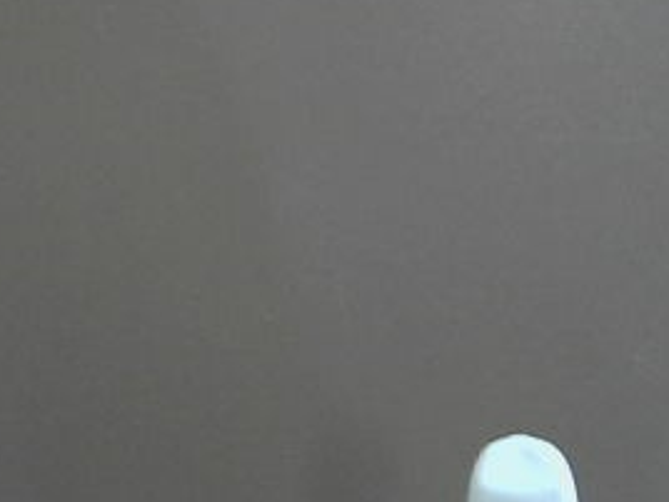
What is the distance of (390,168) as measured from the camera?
0.971 feet

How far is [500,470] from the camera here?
25.7 cm

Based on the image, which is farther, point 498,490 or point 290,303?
point 290,303

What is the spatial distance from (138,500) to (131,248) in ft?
0.214

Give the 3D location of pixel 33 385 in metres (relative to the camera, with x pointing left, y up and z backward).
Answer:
(0.075, -0.033, -0.291)

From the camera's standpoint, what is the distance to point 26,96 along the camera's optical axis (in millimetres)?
326

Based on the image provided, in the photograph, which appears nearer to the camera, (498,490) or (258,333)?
(498,490)

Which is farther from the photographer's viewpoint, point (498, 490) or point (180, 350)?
point (180, 350)

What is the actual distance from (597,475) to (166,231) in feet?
0.407

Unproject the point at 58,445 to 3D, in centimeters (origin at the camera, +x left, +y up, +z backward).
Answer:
(6.7, -4.7, -28.4)

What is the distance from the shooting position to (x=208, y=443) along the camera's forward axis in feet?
0.908

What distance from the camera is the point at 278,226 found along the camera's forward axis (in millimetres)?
296

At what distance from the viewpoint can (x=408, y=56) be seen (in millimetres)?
308

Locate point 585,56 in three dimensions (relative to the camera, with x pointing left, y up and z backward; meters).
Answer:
(-0.065, 0.051, -0.298)

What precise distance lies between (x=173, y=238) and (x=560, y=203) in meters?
0.099

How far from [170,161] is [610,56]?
0.390 feet

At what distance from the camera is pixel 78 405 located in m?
0.287

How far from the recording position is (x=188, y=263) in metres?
0.296

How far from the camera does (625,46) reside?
297 millimetres

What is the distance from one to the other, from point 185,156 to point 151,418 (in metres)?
0.071

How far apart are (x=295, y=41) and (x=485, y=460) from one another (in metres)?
0.127
